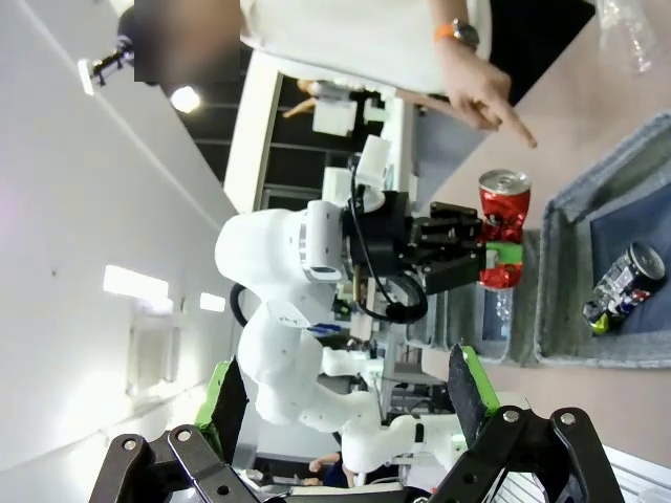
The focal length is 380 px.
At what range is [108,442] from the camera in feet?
6.87

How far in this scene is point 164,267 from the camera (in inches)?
125.12

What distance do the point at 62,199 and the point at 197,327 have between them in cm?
253.2

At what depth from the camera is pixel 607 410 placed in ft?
1.19

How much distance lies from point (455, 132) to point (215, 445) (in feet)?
13.59

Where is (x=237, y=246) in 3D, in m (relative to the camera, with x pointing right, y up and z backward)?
(-0.109, 0.019, -0.429)

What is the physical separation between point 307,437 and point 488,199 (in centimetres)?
539.5

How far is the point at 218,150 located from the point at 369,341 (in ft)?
16.09

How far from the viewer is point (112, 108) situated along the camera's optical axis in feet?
6.90

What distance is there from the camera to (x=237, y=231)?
43.4 cm

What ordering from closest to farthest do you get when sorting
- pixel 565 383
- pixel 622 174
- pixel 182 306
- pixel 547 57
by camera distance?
pixel 622 174 → pixel 565 383 → pixel 547 57 → pixel 182 306

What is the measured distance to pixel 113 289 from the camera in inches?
91.75

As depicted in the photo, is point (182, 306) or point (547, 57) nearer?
point (547, 57)

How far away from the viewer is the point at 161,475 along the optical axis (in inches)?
3.66

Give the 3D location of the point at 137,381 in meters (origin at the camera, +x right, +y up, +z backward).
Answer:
(-1.519, -0.928, -2.630)

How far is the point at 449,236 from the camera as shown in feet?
1.27

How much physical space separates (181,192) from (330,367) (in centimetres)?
228.5

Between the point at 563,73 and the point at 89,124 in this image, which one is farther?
the point at 89,124

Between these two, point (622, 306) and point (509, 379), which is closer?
point (622, 306)

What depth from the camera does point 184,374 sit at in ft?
11.88

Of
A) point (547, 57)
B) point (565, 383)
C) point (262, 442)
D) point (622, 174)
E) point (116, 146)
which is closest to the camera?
point (622, 174)

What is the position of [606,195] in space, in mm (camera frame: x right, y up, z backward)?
(335, 83, -380)

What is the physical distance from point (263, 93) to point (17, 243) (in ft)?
19.07
